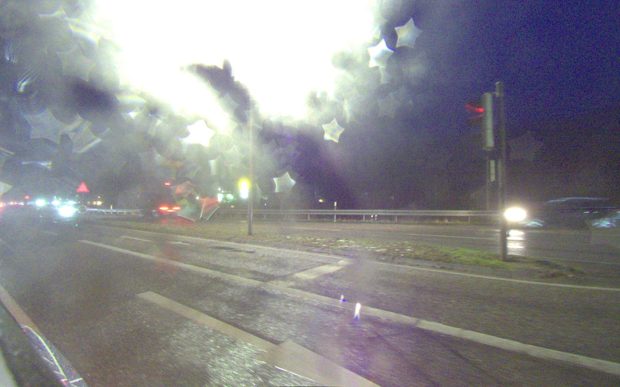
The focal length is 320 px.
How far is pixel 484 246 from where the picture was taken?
29.0 ft

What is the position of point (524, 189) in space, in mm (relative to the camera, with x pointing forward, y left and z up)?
(23743, -16160, 225)

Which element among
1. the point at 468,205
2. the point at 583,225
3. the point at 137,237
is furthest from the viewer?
the point at 468,205

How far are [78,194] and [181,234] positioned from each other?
56.7ft

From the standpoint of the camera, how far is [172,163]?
1244 inches

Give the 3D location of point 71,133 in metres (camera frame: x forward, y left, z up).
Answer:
(24.80, 17.97, 4.46)

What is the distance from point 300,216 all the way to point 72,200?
17.7 meters

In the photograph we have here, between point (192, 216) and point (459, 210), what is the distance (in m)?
22.9

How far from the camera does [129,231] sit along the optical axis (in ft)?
51.2

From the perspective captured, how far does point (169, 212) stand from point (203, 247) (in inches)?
722

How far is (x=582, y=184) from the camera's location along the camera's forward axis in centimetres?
2271

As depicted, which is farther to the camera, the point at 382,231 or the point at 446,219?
the point at 446,219

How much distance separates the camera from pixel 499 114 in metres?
6.63

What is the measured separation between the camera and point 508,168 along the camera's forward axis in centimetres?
654

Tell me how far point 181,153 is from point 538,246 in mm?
29936

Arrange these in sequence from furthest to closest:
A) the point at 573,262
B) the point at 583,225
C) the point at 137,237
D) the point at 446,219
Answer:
1. the point at 446,219
2. the point at 583,225
3. the point at 137,237
4. the point at 573,262

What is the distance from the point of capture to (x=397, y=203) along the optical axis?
22.8 metres

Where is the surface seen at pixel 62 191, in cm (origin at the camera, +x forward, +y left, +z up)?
(2453, 1847, 6)

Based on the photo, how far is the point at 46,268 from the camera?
23.5ft

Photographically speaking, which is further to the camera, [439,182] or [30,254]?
[439,182]

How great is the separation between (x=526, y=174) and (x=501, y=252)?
63.2 ft

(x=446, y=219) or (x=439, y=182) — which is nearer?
(x=446, y=219)

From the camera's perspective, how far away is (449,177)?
22.3 metres
